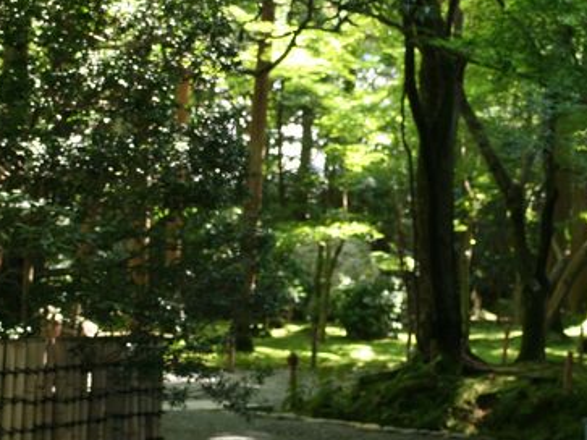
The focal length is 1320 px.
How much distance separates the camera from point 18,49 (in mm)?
11607

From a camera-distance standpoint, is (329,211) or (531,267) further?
(329,211)

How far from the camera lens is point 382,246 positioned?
1637 inches

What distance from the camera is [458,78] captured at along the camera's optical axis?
21.3 metres

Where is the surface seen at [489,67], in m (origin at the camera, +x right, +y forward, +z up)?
(2.37, 16.03, 1.85)

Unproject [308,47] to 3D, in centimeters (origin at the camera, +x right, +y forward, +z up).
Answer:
(27, 2449, 318)

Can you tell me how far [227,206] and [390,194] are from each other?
2424cm

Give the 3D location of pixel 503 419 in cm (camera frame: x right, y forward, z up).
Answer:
(319, 1982, -302)

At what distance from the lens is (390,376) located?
22.2 meters

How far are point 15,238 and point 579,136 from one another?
12914 mm

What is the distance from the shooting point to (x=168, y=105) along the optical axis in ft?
38.9

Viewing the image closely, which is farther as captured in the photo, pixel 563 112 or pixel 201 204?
pixel 563 112

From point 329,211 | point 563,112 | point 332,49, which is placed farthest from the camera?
point 329,211

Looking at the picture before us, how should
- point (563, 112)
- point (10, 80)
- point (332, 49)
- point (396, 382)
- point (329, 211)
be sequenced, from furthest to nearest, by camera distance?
point (329, 211), point (332, 49), point (396, 382), point (563, 112), point (10, 80)

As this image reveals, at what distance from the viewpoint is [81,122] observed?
38.4 ft

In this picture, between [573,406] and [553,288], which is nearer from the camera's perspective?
[573,406]

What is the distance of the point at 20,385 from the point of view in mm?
10747

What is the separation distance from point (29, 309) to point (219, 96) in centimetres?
282

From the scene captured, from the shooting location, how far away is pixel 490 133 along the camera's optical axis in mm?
23823

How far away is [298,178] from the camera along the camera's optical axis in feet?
119

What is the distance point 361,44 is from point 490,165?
232 inches

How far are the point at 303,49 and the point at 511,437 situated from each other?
8.75m

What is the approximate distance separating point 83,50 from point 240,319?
278 cm
